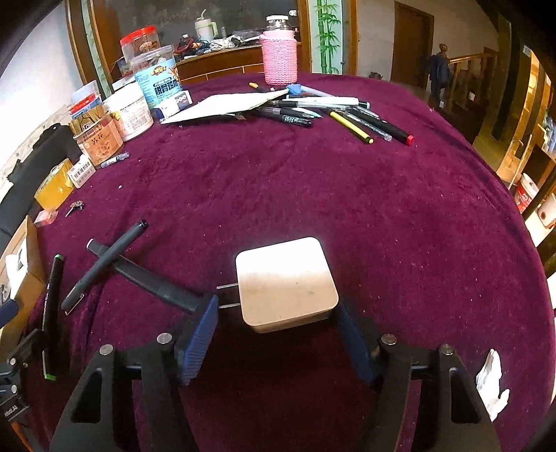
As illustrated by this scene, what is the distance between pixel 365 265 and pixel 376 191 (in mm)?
80

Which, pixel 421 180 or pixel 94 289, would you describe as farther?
pixel 421 180

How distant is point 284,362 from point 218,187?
16.2 cm

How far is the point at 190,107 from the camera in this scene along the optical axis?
36.7 centimetres

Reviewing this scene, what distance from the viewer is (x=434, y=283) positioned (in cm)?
12.1

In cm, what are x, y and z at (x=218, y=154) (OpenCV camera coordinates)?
(-6.6, -10.0, 23.2)

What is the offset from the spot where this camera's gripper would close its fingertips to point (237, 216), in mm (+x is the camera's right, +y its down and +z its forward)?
(-32, -55, 43)

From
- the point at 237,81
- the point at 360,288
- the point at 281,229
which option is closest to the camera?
the point at 360,288

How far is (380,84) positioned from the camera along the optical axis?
16.34 inches

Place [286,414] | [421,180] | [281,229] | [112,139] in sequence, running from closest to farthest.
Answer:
[286,414], [281,229], [421,180], [112,139]

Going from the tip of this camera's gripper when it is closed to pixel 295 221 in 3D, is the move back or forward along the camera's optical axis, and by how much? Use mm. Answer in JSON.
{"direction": "forward", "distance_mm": 35}

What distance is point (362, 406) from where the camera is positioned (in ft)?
0.28

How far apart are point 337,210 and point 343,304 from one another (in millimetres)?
91

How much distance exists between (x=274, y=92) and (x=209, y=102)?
0.443ft

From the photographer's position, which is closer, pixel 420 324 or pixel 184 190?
pixel 420 324

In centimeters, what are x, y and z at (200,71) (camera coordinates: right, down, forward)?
(-39.5, -89.8, 82.8)

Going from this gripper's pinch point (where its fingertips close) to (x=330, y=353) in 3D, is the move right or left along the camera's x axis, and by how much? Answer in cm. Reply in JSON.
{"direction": "right", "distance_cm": 3.1}

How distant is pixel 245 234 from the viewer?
0.16 meters

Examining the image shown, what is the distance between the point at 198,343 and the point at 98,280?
0.15 m

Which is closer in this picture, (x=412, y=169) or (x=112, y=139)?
(x=412, y=169)

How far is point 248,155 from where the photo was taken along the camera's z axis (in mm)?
223

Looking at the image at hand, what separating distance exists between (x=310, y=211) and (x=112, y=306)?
0.598 ft

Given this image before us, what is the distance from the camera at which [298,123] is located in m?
0.26

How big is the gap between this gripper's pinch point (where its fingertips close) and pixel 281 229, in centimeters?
5.5

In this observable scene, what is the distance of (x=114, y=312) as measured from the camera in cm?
12.8

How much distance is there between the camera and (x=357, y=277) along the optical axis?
133 millimetres

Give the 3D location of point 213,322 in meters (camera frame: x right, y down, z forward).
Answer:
(-0.031, 0.042, 0.099)
